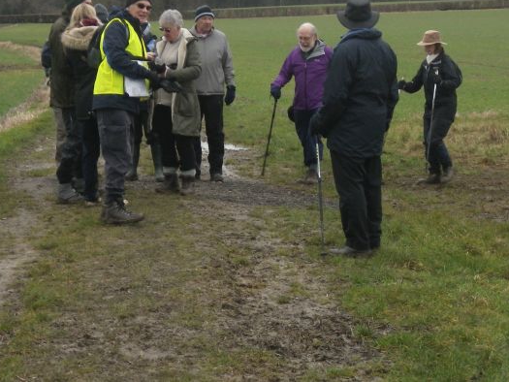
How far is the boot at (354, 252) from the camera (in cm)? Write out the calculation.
Edges: (328, 249), (372, 254)
Actual span ≈ 30.6 cm
Span in the image = √((372 − 328)² + (254 − 249)²) = 44 px
Focal length ≈ 1510 px
Distance = focal length × actual span ÷ span in the image = 1510 × 30.6 ÷ 44 = 1050.1 cm
